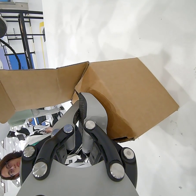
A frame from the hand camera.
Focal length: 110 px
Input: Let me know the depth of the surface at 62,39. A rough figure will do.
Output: 317 millimeters.
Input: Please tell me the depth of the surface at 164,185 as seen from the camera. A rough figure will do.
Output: 164 millimeters.
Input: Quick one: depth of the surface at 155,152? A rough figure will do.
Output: 165 millimeters.
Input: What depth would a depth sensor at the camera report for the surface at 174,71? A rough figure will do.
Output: 123 millimeters.
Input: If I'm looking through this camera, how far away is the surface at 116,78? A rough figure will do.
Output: 115 millimeters.
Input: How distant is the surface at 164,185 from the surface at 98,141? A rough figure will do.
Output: 168 millimeters.
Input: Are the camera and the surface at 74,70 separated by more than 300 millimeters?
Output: No.
